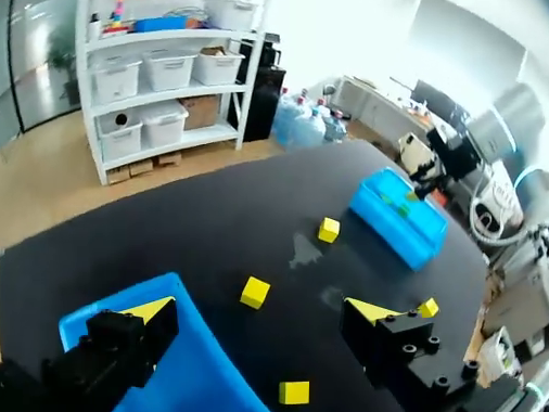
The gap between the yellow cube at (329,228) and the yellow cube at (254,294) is 15 centimetres.
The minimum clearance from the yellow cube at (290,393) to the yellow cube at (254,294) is 11 centimetres.
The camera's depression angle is 43 deg.
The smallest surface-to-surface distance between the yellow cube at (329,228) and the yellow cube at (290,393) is 25 centimetres.
